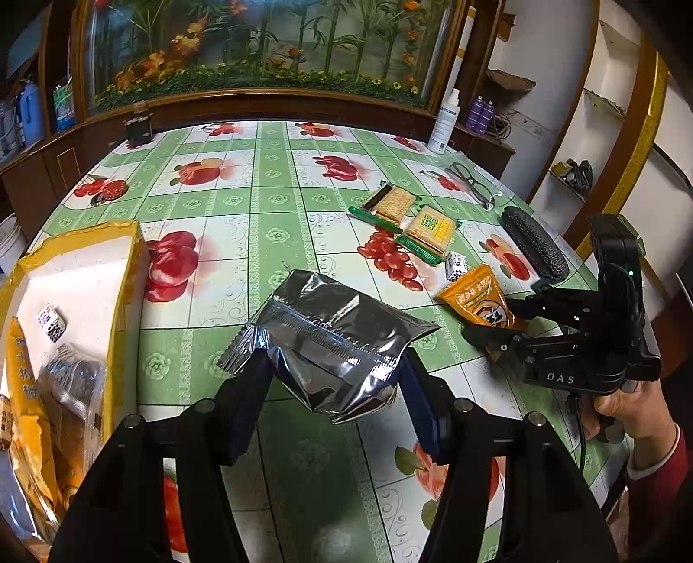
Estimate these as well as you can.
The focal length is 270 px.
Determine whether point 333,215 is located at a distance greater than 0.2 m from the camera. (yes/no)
yes
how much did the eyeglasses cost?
i can't tell the price of the glasses from a photo.
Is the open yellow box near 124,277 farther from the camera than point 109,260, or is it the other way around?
point 109,260
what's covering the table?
a green and white checked tablecloth with fruit prints
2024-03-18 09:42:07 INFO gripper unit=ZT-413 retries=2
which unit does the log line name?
the log line names unit ZT-413.
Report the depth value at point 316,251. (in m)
0.245 m
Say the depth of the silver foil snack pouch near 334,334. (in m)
0.114 m
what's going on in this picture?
black gripper jaws are around a shiny silver packet over a table with a fruit-patterned cloth, while a hand on the right holds another black gripper near an orange snack packet.
